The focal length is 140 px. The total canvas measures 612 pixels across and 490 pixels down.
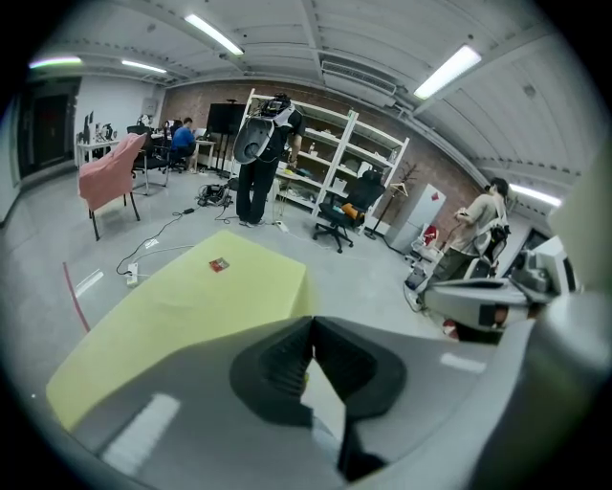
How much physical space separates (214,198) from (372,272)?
235.6 cm

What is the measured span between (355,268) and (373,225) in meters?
1.85

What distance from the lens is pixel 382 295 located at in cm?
142.2

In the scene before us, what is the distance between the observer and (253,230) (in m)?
1.59

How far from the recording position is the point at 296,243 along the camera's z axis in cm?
168.9

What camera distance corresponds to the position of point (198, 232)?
1205mm

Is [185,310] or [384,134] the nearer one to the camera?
[185,310]

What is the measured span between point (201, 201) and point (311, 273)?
1.72 metres

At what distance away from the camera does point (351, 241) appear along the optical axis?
6.845 ft

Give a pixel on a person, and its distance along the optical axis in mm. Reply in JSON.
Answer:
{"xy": [265, 156], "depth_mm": 1206}

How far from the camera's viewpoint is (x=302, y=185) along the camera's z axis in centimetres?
309.6

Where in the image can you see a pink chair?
(106, 177)

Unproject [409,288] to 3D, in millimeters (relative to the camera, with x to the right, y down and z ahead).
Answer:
(1389, 607, 1753)

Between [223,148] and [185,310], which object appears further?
[223,148]

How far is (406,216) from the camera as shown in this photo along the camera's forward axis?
2.57 m

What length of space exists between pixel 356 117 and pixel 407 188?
1.84 m

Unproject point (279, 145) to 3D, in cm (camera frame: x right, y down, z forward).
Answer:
(-29.6, -95.1, 120.2)

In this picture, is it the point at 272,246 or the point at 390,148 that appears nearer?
the point at 272,246

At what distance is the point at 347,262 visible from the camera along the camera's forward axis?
5.709ft
